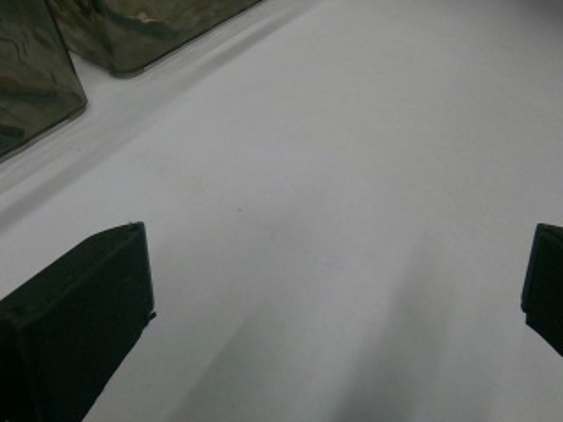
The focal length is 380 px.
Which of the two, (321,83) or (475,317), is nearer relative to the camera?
(475,317)

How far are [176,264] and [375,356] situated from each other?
0.077 m

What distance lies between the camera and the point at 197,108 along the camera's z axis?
198 mm

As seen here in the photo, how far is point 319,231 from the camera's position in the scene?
15.4 cm

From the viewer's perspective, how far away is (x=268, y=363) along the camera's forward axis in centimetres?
12.1

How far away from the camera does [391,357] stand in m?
0.124

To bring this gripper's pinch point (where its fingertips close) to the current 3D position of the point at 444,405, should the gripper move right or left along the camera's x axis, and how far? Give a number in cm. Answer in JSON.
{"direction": "right", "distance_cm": 3.4}

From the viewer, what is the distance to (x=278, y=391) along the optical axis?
0.116 metres

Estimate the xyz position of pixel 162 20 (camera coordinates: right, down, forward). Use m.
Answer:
(-0.064, -0.102, 0.208)

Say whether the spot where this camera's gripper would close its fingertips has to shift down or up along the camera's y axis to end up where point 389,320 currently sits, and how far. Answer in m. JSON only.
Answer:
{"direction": "down", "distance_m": 0.031}

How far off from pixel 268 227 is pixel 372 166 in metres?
0.061

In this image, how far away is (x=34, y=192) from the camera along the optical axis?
0.523 feet

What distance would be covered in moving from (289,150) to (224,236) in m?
0.057

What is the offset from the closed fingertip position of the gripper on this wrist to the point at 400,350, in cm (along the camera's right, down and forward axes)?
(2.4, 3.9, 1.2)

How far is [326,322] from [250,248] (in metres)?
0.040

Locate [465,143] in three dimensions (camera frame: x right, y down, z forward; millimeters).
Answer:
(96, -35, 194)

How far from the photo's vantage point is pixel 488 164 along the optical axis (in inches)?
7.28

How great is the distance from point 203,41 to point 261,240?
5.94 inches

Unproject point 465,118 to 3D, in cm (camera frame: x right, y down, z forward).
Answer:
(10.2, -5.1, 20.7)

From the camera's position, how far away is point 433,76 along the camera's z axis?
23.2 centimetres

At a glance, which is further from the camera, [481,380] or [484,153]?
[484,153]

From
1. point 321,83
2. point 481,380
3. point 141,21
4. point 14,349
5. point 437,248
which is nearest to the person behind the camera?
point 14,349

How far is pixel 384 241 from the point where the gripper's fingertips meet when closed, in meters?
0.048

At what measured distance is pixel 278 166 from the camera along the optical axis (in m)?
0.176

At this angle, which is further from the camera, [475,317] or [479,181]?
[479,181]

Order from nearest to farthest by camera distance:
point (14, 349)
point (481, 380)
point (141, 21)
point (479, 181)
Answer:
point (14, 349), point (481, 380), point (479, 181), point (141, 21)
